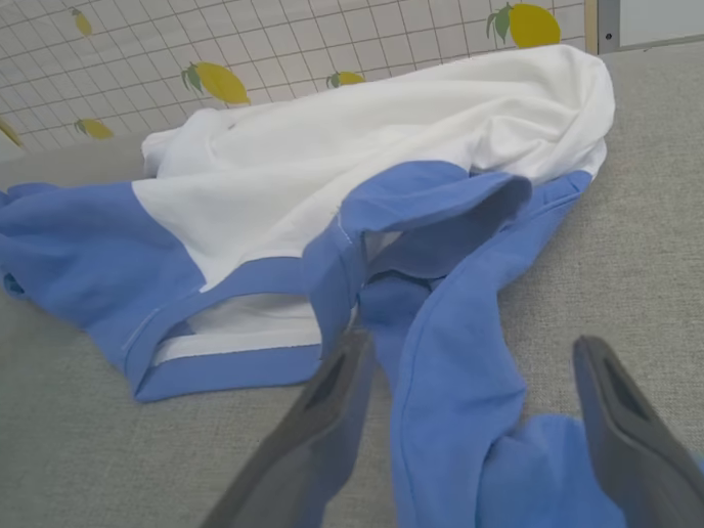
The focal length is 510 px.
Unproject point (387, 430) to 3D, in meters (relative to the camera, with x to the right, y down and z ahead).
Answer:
(0.014, 0.066, 0.199)

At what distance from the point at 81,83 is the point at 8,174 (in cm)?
67.4

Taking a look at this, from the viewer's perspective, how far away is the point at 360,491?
0.615 feet

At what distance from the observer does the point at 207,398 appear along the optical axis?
9.61 inches

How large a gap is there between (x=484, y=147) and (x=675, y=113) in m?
0.139

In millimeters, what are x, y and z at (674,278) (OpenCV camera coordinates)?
(138, 6, 196)

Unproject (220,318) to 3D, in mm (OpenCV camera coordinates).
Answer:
(-62, 27, 264)

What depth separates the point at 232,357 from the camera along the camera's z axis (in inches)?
9.81

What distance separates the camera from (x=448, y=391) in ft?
0.516

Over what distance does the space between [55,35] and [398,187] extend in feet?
3.620

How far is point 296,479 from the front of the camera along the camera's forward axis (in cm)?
7.5

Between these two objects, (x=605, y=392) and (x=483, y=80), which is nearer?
(x=605, y=392)

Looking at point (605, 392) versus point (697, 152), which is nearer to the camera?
point (605, 392)

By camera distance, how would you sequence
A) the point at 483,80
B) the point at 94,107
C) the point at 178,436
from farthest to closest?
the point at 94,107 > the point at 483,80 > the point at 178,436

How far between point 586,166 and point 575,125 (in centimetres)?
2.2

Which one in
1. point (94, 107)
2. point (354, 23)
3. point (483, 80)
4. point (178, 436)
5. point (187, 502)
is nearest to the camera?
point (187, 502)

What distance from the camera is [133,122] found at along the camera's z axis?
1174 mm

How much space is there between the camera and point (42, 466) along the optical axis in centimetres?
25.4

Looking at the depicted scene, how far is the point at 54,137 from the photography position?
126.2cm

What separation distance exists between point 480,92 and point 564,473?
19.8 centimetres

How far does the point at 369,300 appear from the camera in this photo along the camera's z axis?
0.203 m

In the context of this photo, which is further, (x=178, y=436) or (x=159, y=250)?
(x=159, y=250)

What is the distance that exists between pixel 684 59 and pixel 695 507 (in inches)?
14.39
